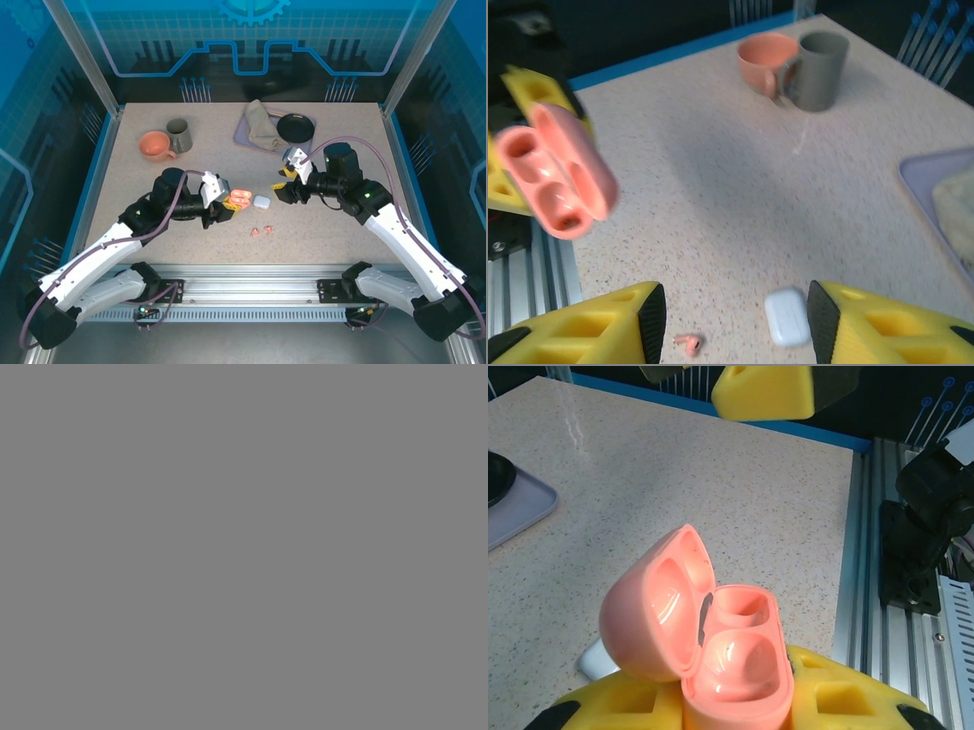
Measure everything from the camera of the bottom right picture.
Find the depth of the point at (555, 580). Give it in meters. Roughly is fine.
The point at (555, 580) lies at roughly 0.39 meters from the camera.
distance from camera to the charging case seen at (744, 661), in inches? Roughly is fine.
From where the picture was taken, the charging case seen at (744, 661) is about 3 inches away.
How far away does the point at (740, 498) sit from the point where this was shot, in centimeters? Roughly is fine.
In this image, the depth of the point at (740, 498) is roughly 51 centimeters.
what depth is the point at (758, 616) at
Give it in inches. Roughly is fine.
From where the picture was taken, the point at (758, 616) is about 4 inches away.
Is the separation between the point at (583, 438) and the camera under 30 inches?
Yes
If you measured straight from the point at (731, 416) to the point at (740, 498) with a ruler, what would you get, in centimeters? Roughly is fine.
In the real scene, the point at (731, 416) and the point at (740, 498) are separated by 38 centimeters, point to point.
